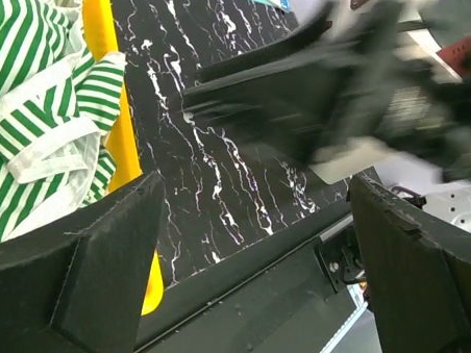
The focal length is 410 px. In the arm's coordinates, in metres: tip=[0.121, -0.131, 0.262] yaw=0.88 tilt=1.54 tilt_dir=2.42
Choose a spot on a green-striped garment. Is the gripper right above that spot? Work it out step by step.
Green-striped garment: pixel (25, 104)
Going straight down, the gripper lands at: (11, 310)
Gap right in the image ≈ -0.064 m (measured parallel to the ground, though from here the point appears right of the landing spot)
Gap up in the image ≈ 0.086 m
Image right, in the arm's axes = (cos(yaw), sin(yaw)) = (cos(0.88), sin(0.88)) = (0.637, 0.771)
Image up, in the arm's axes = (-sin(yaw), cos(yaw)) = (-0.771, 0.637)
Move = gap right · image right + gap up · image up = -0.064 · (0.637, 0.771) + 0.086 · (-0.771, 0.637) = (-0.107, 0.005) m
Target = tip + move = (0.121, -0.131) + (-0.107, 0.005) = (0.014, -0.126) m
Length of the move = √((-0.107)² + 0.005²) = 0.107 m
Lined up (within 0.02 m)? 0.107 ≥ 0.02, so no
